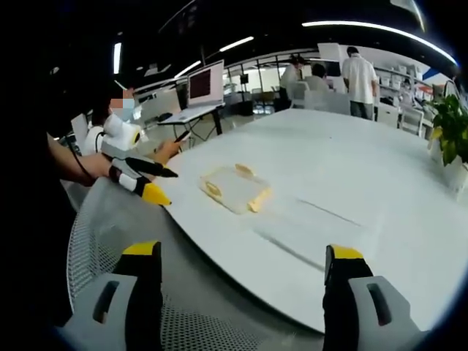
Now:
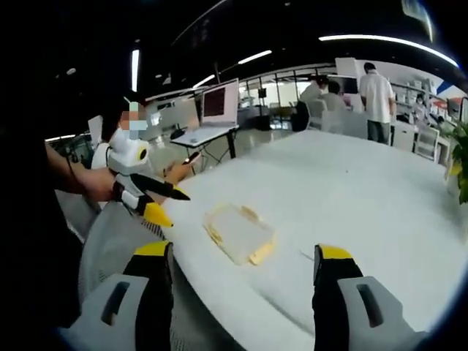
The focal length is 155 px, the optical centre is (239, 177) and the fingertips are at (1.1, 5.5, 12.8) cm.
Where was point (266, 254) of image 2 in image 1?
[264, 203]
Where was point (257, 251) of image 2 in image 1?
[256, 200]
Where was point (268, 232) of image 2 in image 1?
[264, 185]
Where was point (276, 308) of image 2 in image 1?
[280, 247]
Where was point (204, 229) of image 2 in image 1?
[200, 190]
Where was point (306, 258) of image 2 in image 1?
[304, 203]
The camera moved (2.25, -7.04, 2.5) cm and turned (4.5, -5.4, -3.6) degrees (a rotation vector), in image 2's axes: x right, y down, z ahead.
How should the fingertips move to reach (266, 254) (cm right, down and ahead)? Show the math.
Same point in image 1: (264, 203)
Lens distortion: too large to triangulate
Depth ≈ 26.9 cm
Right of the camera ≈ 5.1 cm
Down from the camera ≈ 14.8 cm
From the fingertips = (right, down, depth) − fingertips = (5.1, 14.8, 26.9) − (1.1, 5.5, 12.8) = (4.0, 9.3, 14.1) cm
Between the fingers? no
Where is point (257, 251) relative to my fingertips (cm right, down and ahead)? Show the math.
Same point in image 1: (256, 200)
Lens distortion: too large to triangulate
Depth ≈ 26.8 cm
Right of the camera ≈ 3.4 cm
Down from the camera ≈ 14.0 cm
From the fingertips = (right, down, depth) − fingertips = (3.4, 14.0, 26.8) − (1.1, 5.5, 12.8) = (2.3, 8.5, 14.0) cm
Between the fingers? no
